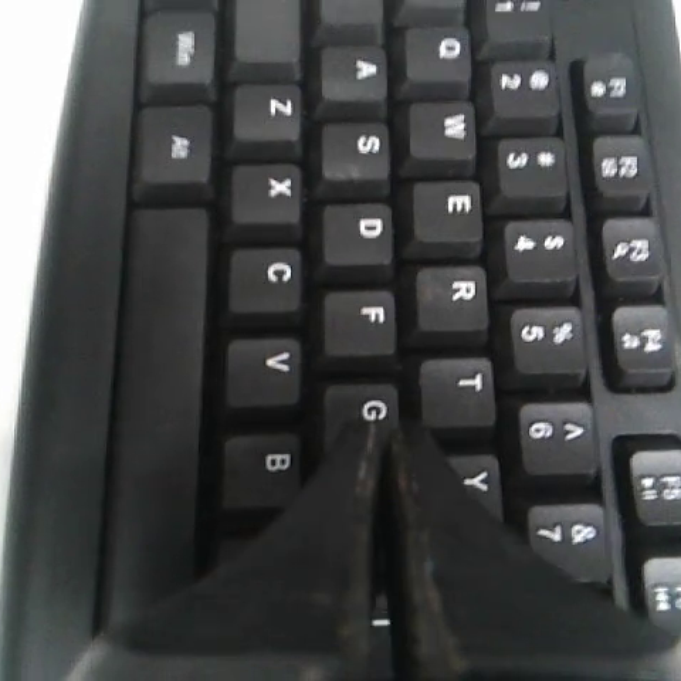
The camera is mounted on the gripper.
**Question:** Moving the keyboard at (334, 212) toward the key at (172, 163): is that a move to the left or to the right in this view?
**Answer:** Left

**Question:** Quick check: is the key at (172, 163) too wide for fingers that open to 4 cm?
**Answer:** No

